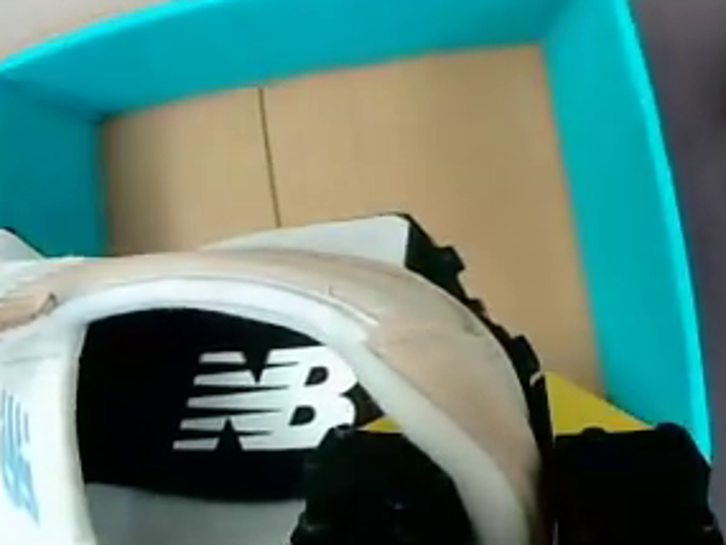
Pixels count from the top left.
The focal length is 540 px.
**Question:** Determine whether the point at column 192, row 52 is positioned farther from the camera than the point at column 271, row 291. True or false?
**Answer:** true

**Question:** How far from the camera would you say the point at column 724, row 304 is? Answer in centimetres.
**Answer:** about 36.4 cm

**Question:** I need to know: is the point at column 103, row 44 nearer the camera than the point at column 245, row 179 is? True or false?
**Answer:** true

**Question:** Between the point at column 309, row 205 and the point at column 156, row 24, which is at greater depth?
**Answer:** the point at column 309, row 205

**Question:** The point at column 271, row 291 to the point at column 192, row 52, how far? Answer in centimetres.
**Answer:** about 25.6 cm

